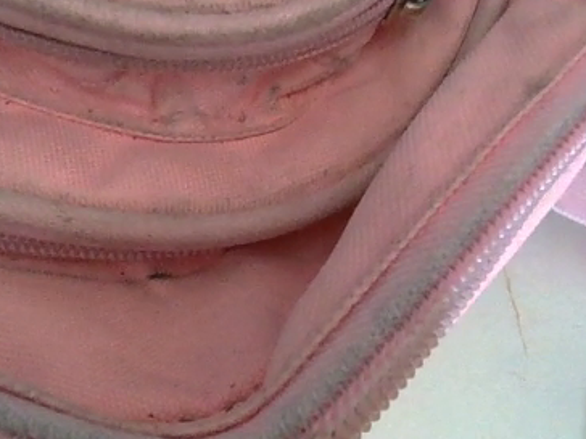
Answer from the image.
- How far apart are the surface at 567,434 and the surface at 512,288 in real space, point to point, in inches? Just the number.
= 2.2
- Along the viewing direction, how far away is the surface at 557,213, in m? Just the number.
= 0.261
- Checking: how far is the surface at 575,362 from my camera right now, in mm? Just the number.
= 244
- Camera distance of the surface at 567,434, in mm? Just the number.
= 234
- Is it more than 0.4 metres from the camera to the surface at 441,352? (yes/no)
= no
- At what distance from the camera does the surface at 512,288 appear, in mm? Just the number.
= 243
